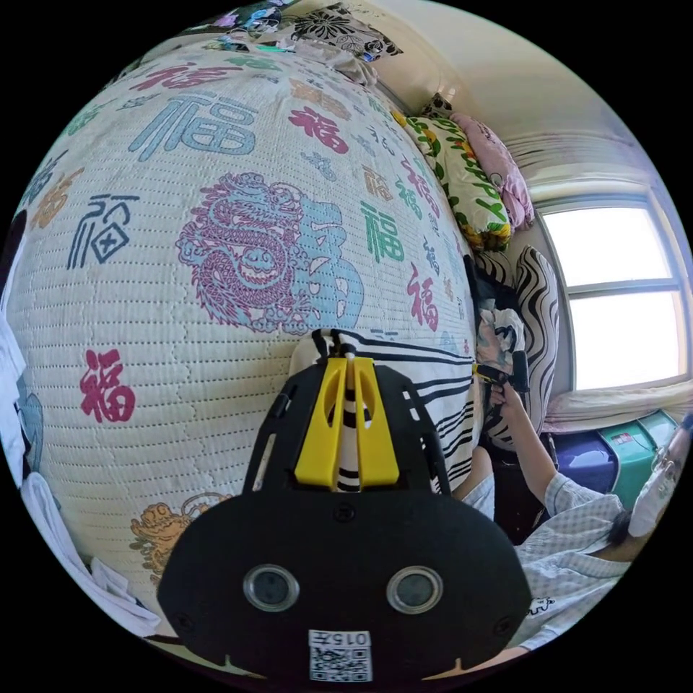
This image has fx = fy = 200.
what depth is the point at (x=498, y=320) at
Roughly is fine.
Roughly 0.72 m.
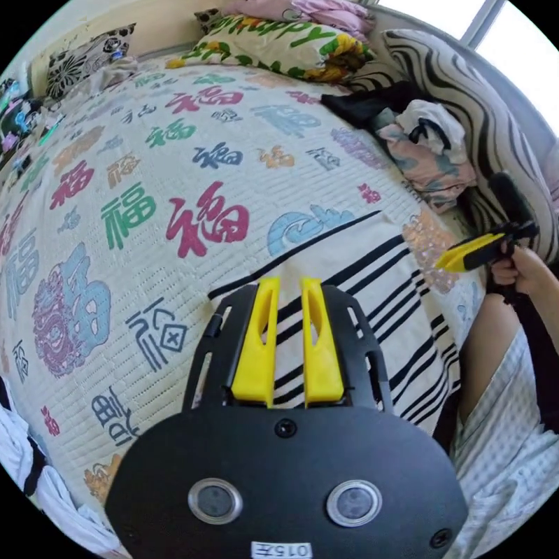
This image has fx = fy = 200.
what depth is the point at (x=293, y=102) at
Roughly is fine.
Roughly 0.46 m.
